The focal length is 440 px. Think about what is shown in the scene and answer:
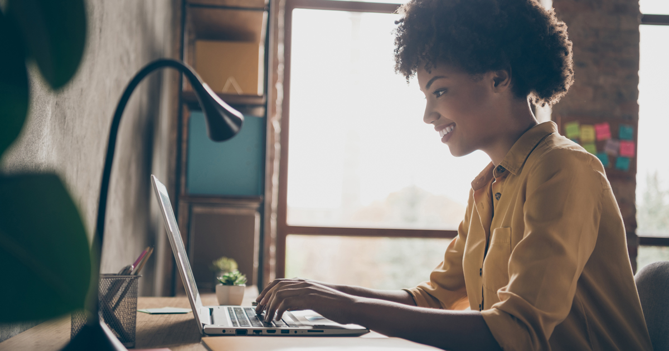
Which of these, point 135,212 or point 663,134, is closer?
point 135,212

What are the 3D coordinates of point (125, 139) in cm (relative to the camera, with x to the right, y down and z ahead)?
(-69, -12, 146)

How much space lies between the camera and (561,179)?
814 mm

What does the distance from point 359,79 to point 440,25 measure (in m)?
1.75

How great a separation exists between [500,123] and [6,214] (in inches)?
40.9

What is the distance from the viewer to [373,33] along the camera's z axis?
2.91 meters

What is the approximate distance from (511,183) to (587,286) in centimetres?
26

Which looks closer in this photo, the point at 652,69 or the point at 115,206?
the point at 115,206

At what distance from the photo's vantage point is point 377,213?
9.32 feet

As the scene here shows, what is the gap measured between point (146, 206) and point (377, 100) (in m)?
1.64

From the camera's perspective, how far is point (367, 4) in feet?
9.37

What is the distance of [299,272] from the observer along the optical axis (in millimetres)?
2781

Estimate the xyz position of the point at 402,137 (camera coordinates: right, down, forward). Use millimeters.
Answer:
(438, -247, 2877)

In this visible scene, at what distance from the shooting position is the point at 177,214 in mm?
2105

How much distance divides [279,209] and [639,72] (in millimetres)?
2480

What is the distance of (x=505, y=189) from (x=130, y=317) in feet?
2.72

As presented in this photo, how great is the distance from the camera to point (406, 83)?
4.63 feet

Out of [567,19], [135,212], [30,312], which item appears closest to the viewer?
[30,312]

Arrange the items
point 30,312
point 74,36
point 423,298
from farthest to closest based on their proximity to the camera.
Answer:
point 423,298 > point 74,36 > point 30,312

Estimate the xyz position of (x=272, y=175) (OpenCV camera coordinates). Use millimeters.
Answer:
(-375, 2, 2678)

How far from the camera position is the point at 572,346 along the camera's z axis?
0.85 metres

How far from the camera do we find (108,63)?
1.31 meters

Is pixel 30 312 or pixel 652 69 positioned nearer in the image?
pixel 30 312
